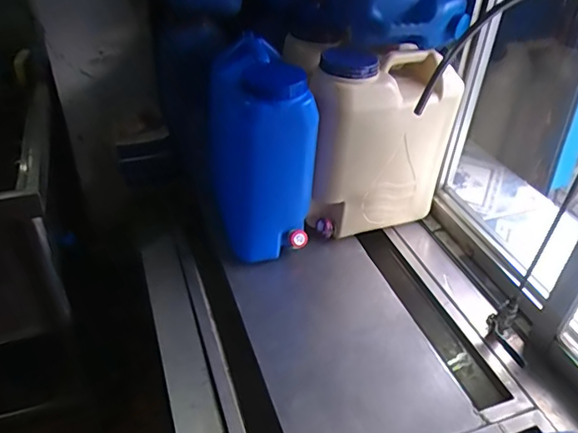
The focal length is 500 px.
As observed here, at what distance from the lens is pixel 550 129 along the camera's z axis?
4.827 feet

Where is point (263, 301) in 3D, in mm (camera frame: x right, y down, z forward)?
(-55, 184, 1081)

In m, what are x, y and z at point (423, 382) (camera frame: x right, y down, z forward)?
(0.255, 0.315, 0.951)

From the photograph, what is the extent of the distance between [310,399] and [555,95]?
110.6 cm

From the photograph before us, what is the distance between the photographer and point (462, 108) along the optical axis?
4.094 feet

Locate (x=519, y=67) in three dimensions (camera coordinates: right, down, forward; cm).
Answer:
(55.2, -35.8, 120.2)

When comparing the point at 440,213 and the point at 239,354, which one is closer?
the point at 239,354

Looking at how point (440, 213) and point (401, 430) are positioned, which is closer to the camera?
point (401, 430)

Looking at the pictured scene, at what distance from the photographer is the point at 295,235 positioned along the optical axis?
3.895ft

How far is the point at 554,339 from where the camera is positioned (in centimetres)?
98.3

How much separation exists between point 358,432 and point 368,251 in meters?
0.479

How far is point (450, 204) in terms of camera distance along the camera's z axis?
1.380m

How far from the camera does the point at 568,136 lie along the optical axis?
4.809 feet

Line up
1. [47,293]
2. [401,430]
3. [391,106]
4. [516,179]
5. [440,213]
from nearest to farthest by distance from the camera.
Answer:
[401,430], [391,106], [47,293], [440,213], [516,179]

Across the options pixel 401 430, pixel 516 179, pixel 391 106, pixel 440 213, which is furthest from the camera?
pixel 516 179

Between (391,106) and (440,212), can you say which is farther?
(440,212)

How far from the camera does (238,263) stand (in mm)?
1179

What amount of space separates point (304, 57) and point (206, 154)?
0.340 m

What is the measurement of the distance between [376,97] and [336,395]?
594mm

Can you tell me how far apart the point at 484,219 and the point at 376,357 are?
58.9 cm

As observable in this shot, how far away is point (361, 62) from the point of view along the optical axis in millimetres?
1013

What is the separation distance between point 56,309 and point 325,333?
663 mm

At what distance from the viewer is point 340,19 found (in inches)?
48.19
